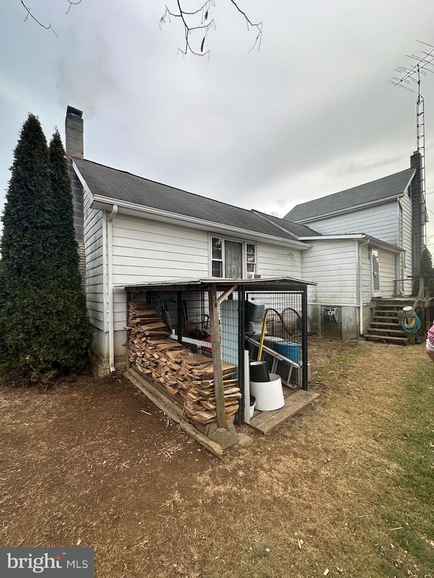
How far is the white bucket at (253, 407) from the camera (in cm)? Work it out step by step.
Opposite edges: (252, 395), (251, 418)
True span ~ 31.4 cm
Span in the image = sqrt((252 - 251)**2 + (418 - 395)**2) = 23 px
Focal length ~ 240 px
Distance from the camera = focal length * true span / span in the image = 240 * 31.4 / 23 = 327.7 cm
